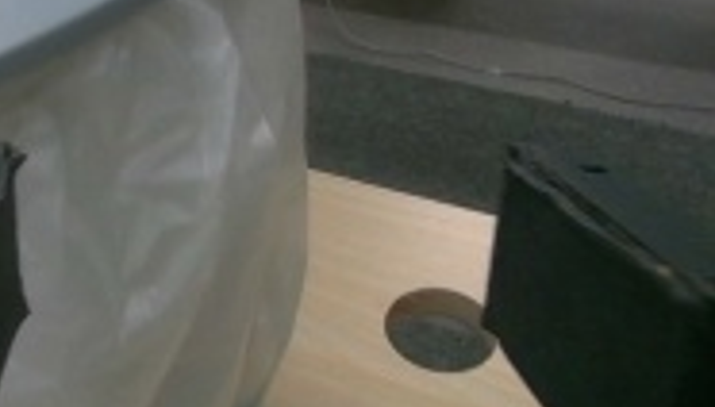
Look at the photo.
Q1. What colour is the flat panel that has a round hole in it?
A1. The panel is a light wood tan colour.

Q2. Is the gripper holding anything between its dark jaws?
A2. It isn't clear that it is gripping anything, though a translucent whitish plastic sheet or bag hangs close to the left jaw.

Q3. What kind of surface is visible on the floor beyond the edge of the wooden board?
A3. Dark grey carpet

Q4. how far away is the white bin liner at (174, 197) from the camera in this shot
[cm]
A4. Somewhere near 17.4 cm.

